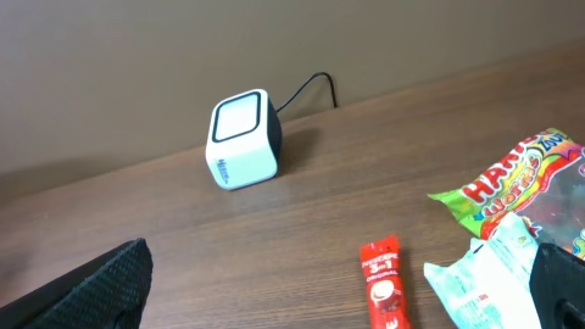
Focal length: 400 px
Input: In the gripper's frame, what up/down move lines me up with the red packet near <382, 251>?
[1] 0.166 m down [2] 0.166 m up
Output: [1] 0.166 m down
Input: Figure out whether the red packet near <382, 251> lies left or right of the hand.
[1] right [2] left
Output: [1] right
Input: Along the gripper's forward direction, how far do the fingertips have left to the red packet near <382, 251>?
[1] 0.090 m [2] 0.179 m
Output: [2] 0.179 m
